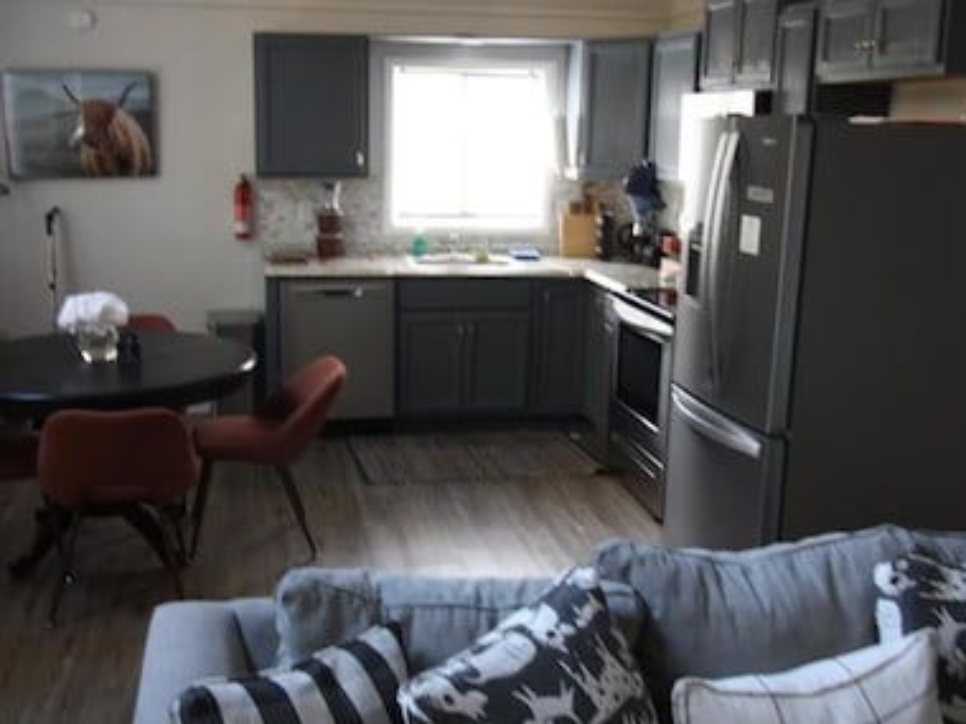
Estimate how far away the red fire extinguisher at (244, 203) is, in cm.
601.2
